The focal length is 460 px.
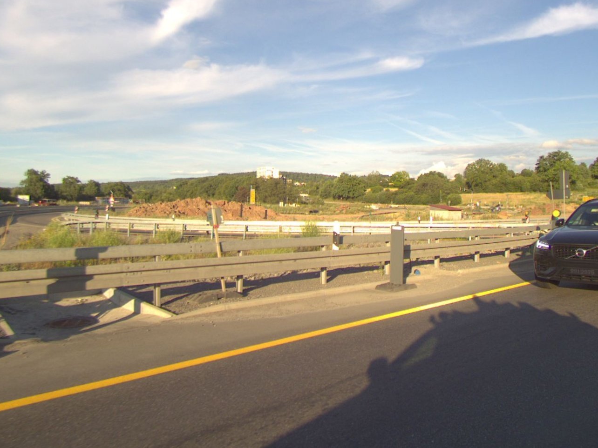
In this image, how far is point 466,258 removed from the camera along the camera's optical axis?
1360cm

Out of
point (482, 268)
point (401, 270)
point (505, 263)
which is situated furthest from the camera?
point (505, 263)

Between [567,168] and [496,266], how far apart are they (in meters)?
15.9

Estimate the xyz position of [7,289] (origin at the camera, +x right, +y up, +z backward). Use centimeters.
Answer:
(-347, -75, -545)

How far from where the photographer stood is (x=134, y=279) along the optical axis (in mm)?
6455

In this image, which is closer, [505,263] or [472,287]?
[472,287]

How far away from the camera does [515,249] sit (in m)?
16.8

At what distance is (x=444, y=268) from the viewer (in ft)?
37.3

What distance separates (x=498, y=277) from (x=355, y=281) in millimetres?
3419

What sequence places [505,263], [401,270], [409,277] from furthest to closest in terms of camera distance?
[505,263]
[401,270]
[409,277]

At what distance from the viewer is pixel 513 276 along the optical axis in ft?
34.2

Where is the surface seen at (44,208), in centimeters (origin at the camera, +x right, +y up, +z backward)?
(-3876, 235, -6952)

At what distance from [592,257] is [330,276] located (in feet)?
15.6

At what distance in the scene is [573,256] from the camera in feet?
27.0

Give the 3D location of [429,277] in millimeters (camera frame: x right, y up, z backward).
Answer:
(2777, -1097, -9976)

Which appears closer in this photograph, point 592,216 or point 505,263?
point 592,216

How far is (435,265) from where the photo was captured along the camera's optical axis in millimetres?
11805

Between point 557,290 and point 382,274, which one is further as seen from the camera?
point 382,274

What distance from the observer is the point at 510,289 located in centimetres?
868

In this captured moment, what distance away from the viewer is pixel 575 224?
9446 millimetres

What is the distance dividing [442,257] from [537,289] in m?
5.18

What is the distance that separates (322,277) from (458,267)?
4032 mm

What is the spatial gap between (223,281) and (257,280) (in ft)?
2.26
